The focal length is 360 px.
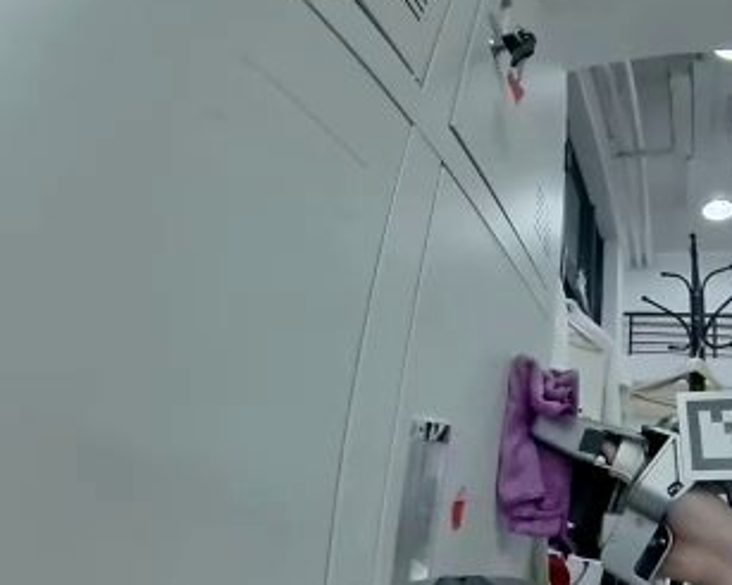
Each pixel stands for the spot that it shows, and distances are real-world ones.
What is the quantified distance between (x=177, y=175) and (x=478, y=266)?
0.20 meters

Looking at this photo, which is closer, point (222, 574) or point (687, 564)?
point (222, 574)

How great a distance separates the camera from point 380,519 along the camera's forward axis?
0.15 meters

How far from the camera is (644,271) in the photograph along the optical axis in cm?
493.6

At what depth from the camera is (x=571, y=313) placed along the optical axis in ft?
3.79

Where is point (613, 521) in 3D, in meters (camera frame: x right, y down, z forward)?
(0.175, 0.158, 0.180)

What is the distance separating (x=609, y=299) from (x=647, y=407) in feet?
14.27

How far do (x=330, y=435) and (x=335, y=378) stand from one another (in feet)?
0.07

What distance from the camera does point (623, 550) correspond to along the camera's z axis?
0.16 meters

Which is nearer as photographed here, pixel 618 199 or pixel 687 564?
pixel 687 564

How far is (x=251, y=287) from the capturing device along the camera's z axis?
0.12 meters

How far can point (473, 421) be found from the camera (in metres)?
0.23

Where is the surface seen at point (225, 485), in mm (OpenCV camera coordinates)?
(-47, 56, 102)

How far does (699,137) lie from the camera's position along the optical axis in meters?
3.25

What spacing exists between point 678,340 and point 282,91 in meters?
6.39

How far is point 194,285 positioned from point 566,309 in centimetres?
127.4

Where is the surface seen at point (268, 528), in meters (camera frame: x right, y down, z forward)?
(-0.038, 0.078, 0.108)

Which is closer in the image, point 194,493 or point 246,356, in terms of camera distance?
point 194,493

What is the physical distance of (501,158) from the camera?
0.977ft

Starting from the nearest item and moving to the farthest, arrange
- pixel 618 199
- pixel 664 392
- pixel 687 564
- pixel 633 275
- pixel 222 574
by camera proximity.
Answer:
pixel 222 574
pixel 687 564
pixel 664 392
pixel 618 199
pixel 633 275

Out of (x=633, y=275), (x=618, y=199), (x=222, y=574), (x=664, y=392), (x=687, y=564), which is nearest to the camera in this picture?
(x=222, y=574)

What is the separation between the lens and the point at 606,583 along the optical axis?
1132mm
